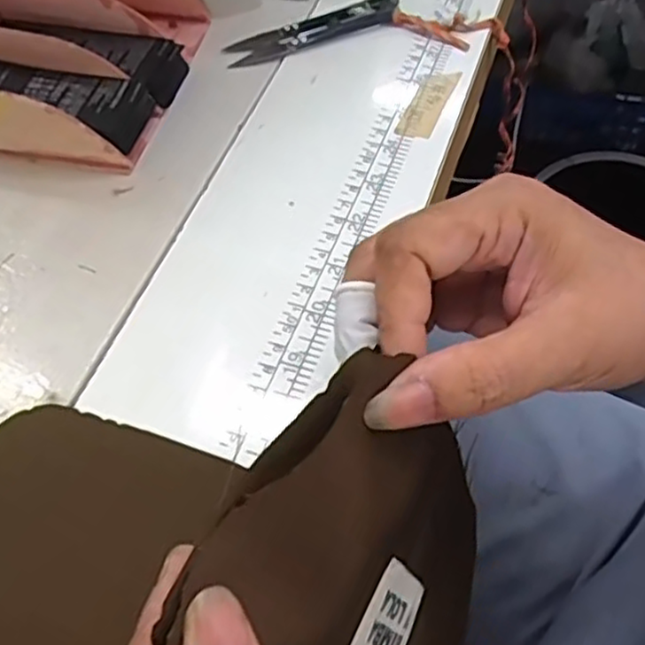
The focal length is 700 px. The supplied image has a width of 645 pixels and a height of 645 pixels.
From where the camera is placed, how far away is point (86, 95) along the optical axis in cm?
35.0

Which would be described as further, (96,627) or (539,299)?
(96,627)

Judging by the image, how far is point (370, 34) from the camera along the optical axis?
1.262 ft

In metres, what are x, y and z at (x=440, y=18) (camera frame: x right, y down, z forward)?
(0.070, -0.180, 0.392)

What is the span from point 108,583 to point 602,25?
88.2 centimetres

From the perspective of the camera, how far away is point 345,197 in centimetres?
33.5

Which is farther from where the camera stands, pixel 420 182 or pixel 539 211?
pixel 420 182

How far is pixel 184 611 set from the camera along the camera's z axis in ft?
0.60

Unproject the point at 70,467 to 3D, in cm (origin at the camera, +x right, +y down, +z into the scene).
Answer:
(-9.1, 5.2, 28.9)

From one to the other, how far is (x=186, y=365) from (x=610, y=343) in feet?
0.56

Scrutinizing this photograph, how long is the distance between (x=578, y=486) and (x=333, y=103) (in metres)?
0.27

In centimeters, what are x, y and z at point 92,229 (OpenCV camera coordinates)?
(-10.3, -4.5, 34.2)

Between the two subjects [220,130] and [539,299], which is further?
[220,130]

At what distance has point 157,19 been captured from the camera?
0.41 metres

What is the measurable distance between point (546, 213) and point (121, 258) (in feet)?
0.66

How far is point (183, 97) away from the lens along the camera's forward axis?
1.230 ft

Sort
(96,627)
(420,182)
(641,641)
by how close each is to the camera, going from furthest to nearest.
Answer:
(420,182)
(641,641)
(96,627)

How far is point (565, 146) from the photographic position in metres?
0.94

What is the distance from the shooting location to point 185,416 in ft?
0.96

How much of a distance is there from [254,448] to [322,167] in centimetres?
14.2

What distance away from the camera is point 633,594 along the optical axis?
32.2cm

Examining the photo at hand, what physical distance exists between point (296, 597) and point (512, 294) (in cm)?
10.6

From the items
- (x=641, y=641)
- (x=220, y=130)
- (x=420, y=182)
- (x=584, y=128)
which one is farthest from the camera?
(x=584, y=128)
